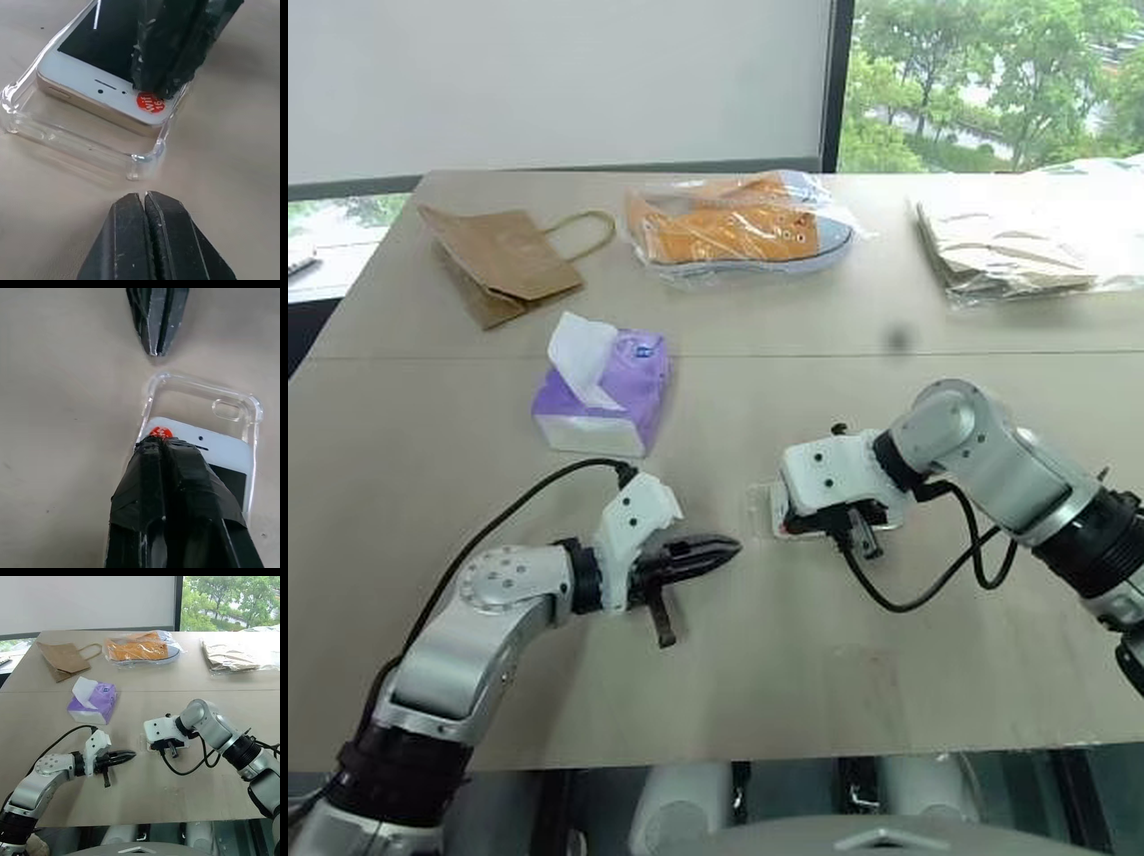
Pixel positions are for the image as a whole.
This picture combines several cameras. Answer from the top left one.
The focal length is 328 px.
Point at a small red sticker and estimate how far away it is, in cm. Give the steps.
Position in the image: (152, 103)
Opposite edges: (137, 98), (163, 108)
Span in pixels = √((163 - 137)² + (108 - 98)²) = 28 px
Actual span ≈ 1.0 cm
Depth = focal length × actual span / span in pixels = 328 × 1.0 / 28 = 11.7 cm
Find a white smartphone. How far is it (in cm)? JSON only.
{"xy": [97, 68], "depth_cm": 12.2}
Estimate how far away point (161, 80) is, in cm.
11.4
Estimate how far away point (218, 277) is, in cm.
6.3
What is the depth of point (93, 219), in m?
0.106
